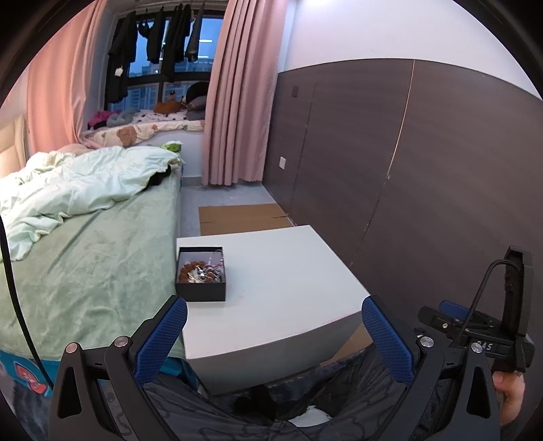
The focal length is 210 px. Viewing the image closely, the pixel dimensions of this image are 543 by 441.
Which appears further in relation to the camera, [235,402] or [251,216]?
[251,216]

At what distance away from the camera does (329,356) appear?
1.976 feet

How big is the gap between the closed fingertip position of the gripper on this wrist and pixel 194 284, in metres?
0.291

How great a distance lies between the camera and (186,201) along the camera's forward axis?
1.653 metres

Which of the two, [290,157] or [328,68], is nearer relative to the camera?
[328,68]

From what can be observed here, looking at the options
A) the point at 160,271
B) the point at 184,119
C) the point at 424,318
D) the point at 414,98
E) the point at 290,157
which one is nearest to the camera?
the point at 424,318

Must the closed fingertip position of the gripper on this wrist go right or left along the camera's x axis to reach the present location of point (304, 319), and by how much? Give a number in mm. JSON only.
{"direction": "right", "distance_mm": 66}

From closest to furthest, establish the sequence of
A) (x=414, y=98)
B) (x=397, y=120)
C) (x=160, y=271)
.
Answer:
(x=160, y=271) < (x=414, y=98) < (x=397, y=120)

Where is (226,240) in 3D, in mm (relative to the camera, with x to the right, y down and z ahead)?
(-134, 14, 591)

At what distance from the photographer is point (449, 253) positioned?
1.675ft

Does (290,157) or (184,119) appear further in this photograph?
(184,119)

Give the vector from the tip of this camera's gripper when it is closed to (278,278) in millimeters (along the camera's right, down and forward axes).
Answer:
(12, 68, 368)

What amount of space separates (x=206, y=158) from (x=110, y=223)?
1305 millimetres

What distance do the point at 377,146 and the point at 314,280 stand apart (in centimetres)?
66.4

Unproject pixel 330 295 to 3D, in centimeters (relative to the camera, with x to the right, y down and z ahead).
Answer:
(13.4, 14.2, 46.6)

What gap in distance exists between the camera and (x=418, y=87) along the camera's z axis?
488 millimetres

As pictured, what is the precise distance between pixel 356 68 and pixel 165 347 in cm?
121.7

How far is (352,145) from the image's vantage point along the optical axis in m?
0.906

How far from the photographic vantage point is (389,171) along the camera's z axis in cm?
73.3

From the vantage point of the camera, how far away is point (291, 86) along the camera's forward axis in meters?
1.361

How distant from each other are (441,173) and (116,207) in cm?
119.2

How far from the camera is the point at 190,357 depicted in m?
0.298

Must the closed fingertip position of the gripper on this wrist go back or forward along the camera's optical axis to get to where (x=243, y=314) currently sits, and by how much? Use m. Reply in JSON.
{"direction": "forward", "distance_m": 0.266}

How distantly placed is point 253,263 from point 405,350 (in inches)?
18.85

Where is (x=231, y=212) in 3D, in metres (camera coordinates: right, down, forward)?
(-0.321, -0.179, 1.599)

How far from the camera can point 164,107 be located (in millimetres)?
1823

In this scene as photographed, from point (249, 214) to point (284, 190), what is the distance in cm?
34.4
